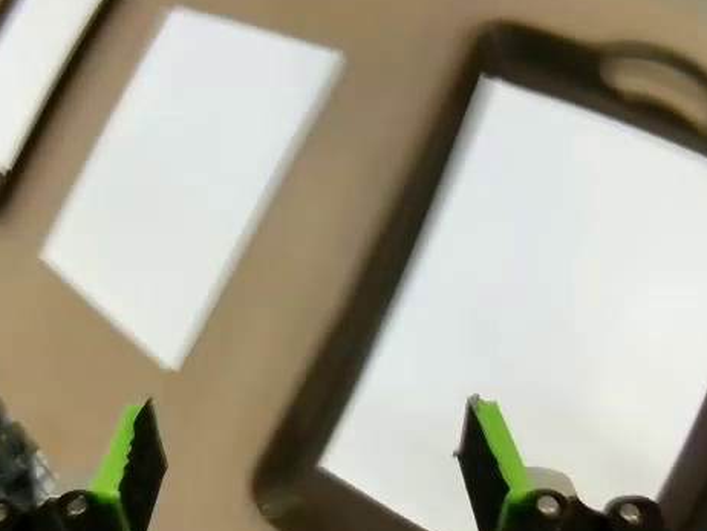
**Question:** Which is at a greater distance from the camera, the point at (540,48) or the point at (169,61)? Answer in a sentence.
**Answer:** For the point at (540,48) versus the point at (169,61), the deeper object is the point at (169,61).

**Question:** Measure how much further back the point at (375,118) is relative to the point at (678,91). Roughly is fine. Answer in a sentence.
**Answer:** Taking the point at (678,91) as the reference, the point at (375,118) is farther away by 0.08 m.

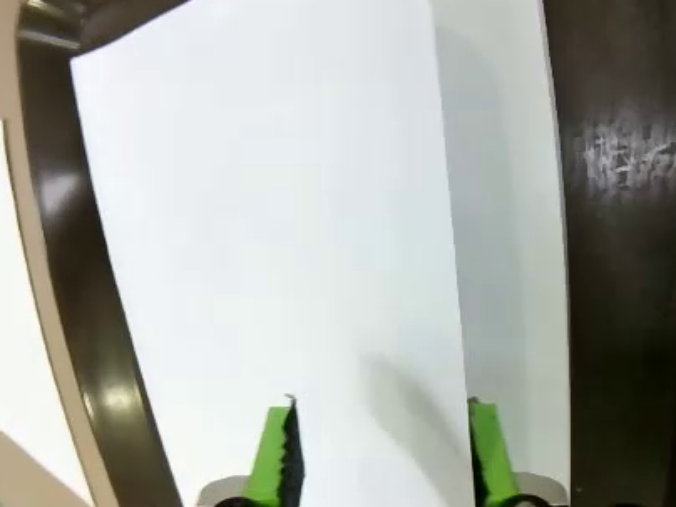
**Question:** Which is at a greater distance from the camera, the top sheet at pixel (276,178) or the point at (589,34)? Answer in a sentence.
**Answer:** For the top sheet at pixel (276,178) versus the point at (589,34), the deeper object is the top sheet at pixel (276,178).

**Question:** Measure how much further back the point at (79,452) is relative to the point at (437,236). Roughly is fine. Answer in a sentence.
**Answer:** Taking the point at (437,236) as the reference, the point at (79,452) is farther away by 0.24 m.

